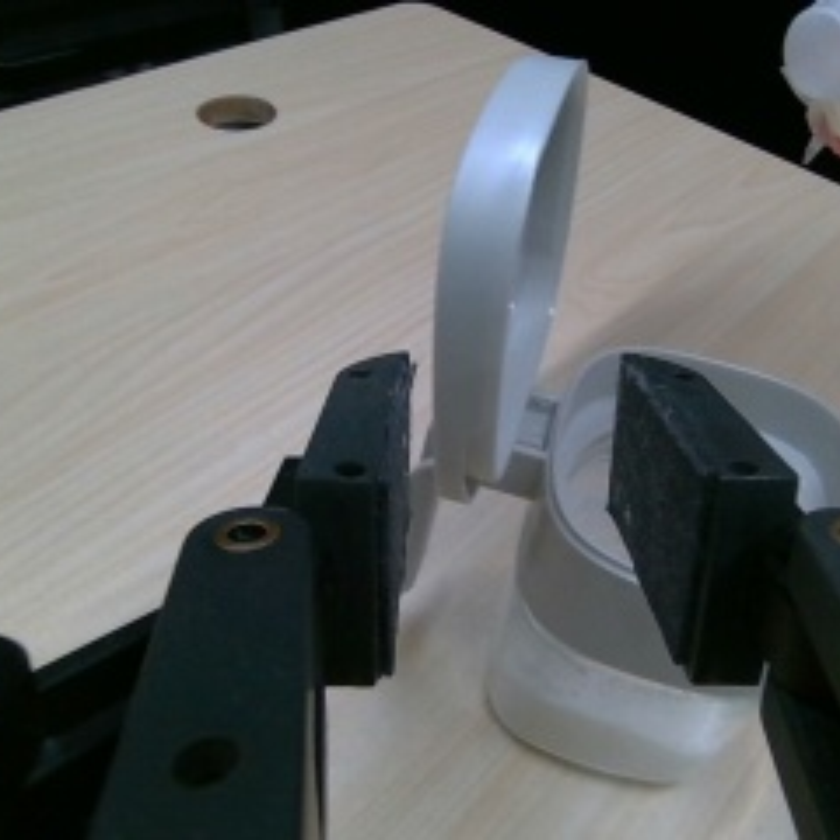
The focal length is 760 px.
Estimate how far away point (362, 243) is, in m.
0.40
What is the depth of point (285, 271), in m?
0.38
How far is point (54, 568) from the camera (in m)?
0.25
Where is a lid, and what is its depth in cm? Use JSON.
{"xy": [509, 211], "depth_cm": 11.2}
